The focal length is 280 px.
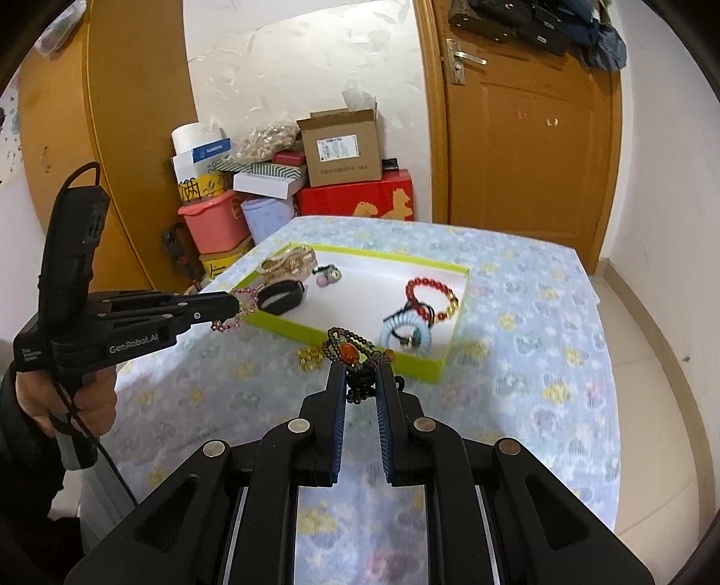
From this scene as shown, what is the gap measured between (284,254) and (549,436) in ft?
1.282

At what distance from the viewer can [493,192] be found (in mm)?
907

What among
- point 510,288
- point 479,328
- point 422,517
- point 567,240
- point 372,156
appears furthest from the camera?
point 567,240

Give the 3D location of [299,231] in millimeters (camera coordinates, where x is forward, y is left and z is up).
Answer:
(533, 114, 140)

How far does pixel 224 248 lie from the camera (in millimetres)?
923

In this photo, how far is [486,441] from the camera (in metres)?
0.181

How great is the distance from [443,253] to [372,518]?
35.9 centimetres

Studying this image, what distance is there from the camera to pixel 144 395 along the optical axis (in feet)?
0.809

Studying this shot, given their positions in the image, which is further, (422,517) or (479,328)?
(479,328)

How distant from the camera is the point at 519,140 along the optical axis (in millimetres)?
757

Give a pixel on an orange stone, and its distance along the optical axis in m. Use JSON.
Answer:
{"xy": [351, 351], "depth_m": 0.136}

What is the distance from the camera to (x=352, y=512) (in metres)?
0.154

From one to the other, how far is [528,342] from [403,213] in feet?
2.429

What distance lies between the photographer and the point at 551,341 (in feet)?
0.794

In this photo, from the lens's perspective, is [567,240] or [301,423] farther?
[567,240]

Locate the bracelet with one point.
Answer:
(241, 311)

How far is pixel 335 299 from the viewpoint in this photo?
1.129 ft

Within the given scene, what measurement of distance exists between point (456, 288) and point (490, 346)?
0.095 metres

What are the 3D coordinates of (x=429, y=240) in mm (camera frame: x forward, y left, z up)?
(438, -119, 102)
